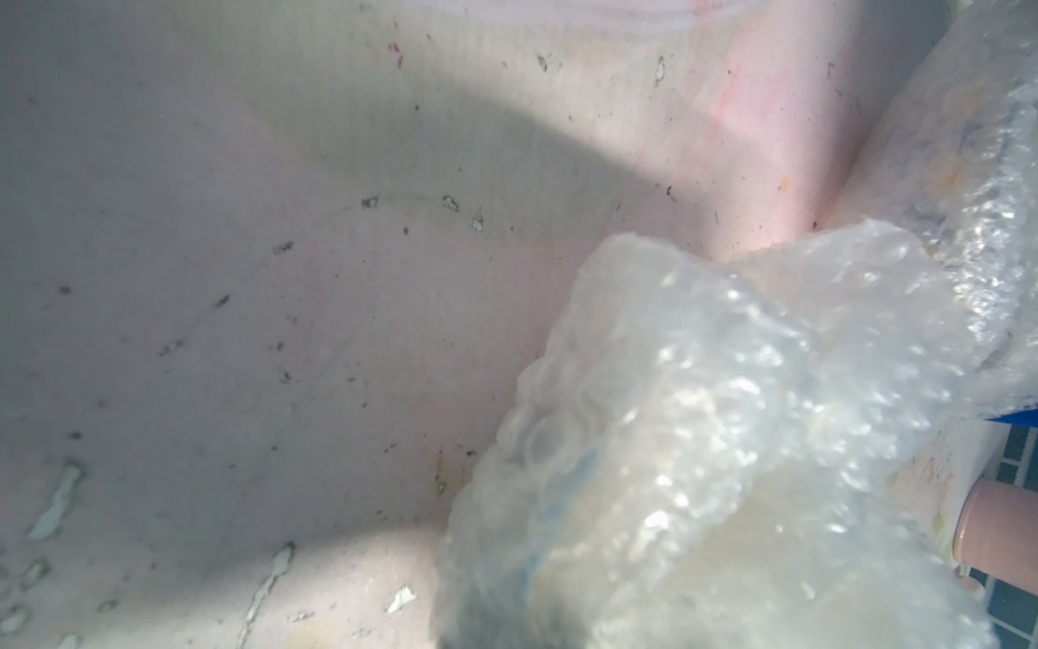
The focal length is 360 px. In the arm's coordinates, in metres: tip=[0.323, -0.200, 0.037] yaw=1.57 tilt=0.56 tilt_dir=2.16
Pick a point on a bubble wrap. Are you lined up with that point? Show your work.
Bubble wrap: at (924, 187)
Going straight down, the gripper lands at: (473, 499)
Offset right in the image ~ 0.181 m
Offset up in the image ~ 0.099 m
Image right, in the arm's axes = (cos(yaw), sin(yaw)) = (cos(1.57), sin(1.57)) = (0.001, 1.000)
Image up, in the arm's axes = (-sin(yaw), cos(yaw)) = (-1.000, 0.001)
Move = offset right * image right + offset up * image up = 0.181 * (0.001, 1.000) + 0.099 * (-1.000, 0.001) = (-0.099, 0.181) m
Goal = tip + move = (0.323, -0.200) + (-0.099, 0.181) = (0.224, -0.019) m
Distance to move = sqrt((-0.099)**2 + 0.181**2) = 0.206 m
Lined up (within 0.02 m)? 0.206 >= 0.02, so no
